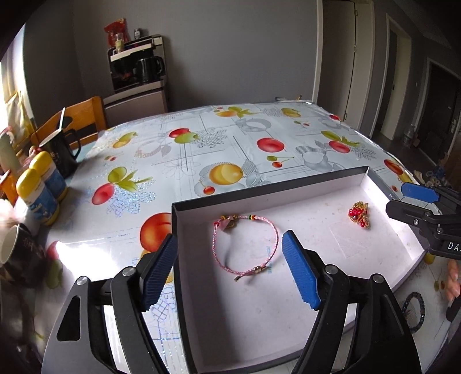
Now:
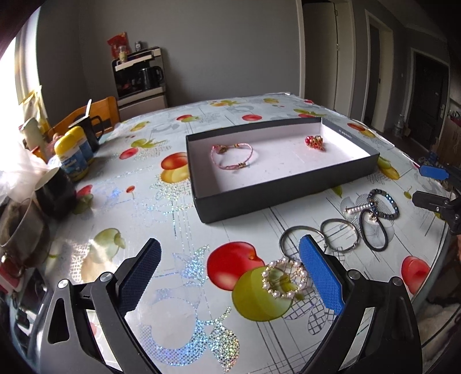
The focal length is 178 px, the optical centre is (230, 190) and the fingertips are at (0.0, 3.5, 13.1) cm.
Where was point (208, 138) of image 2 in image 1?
[208, 206]
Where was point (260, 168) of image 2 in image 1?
[287, 275]
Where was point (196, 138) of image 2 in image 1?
[188, 207]
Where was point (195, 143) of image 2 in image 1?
[187, 212]
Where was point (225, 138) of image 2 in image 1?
[235, 205]
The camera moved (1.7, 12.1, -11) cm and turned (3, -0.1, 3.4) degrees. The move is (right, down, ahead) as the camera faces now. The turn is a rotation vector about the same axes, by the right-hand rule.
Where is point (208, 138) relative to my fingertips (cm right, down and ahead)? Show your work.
Match in image 1: (208, 206)
Lens distortion: small
Corrected for the turn = (208, 206) rotated by (-3, 0.1, -3.4) degrees = (209, 217)
Shift in y = 217 - 138 = 79 px
Pixels from centre = 217 - 190 = 27 px
Depth = (focal length * move down - pixels from centre * move ahead) / shift = (178 * 12.1 - 27 * (-11)) / 79 = (2153.8 - (-297)) / 79 = 2450.8 / 79 = 31.0 cm
Right of the camera ~ -4.0 cm
Down from the camera ~ -9.4 cm
From the fingertips = (right, down, depth) - fingertips = (-4.0, -9.4, 31.0) - (0.0, 3.5, 13.1) = (-4.0, -12.9, 17.9) cm
Would closing now pinch that exact spot? no
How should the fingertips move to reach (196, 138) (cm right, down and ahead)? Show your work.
Match in image 1: (188, 207)
Lens distortion: small
Corrected for the turn = (188, 207) rotated by (-3, 0.1, -3.4) degrees = (189, 219)
Shift in y = 219 - 138 = 81 px
Pixels from centre = 219 - 190 = 29 px
Depth = (focal length * move down - pixels from centre * move ahead) / shift = (178 * 12.1 - 29 * (-11)) / 81 = (2153.8 - (-319)) / 81 = 2472.8 / 81 = 30.5 cm
Right of the camera ~ -6.2 cm
Down from the camera ~ -9.3 cm
From the fingertips = (right, down, depth) - fingertips = (-6.2, -9.3, 30.5) - (0.0, 3.5, 13.1) = (-6.2, -12.8, 17.4) cm
Would closing now pinch that exact spot? no
